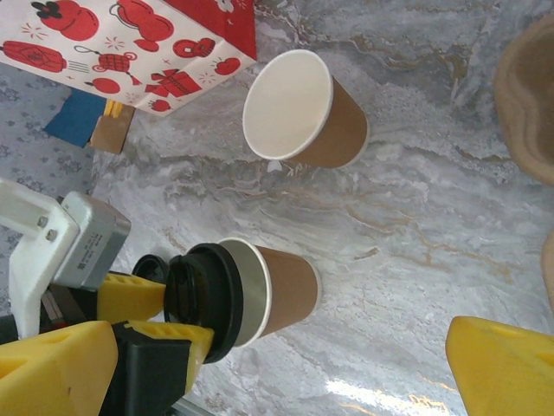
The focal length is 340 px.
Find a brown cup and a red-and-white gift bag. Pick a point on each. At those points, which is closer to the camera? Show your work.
Brown cup: pixel (300, 117), depth ≈ 32.0 cm
Red-and-white gift bag: pixel (149, 55), depth ≈ 40.3 cm
Comparison: 32.0 < 40.3
Answer: brown cup
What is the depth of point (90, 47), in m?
0.38
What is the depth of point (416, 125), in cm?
28.6
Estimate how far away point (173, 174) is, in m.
0.52
